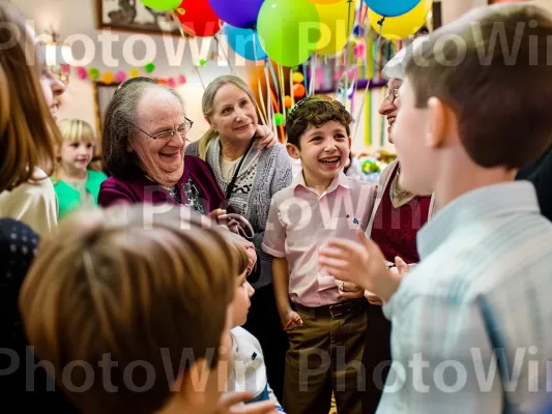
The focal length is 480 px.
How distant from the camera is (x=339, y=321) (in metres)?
1.65

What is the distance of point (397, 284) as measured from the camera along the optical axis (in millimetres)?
875

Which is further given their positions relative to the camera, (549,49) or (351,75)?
(351,75)

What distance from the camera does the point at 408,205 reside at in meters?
1.42

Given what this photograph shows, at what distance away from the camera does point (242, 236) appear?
1.67m

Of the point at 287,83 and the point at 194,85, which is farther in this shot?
the point at 194,85

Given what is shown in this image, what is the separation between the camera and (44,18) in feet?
15.5

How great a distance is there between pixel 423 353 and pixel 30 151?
0.63 meters

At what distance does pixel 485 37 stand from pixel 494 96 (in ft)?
0.28

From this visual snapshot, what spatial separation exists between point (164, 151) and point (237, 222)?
369 millimetres

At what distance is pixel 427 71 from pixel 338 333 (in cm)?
114

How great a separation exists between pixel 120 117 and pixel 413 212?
0.90 metres

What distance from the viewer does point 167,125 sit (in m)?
1.39

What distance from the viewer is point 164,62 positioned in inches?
210

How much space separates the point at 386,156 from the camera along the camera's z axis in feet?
16.4

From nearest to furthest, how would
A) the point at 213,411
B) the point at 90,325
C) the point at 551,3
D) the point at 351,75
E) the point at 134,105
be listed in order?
the point at 90,325
the point at 213,411
the point at 134,105
the point at 551,3
the point at 351,75

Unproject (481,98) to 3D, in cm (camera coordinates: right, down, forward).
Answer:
(29, -15, 67)

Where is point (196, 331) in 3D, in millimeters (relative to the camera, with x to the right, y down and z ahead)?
(-100, 157, 599)

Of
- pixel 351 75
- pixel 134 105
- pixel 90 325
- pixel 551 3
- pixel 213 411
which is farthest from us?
pixel 351 75

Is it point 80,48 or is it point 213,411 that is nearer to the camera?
point 213,411

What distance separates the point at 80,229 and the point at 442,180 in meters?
0.52

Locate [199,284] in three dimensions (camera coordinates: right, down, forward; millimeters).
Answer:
(-95, 96, 591)

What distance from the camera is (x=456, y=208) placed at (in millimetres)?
693
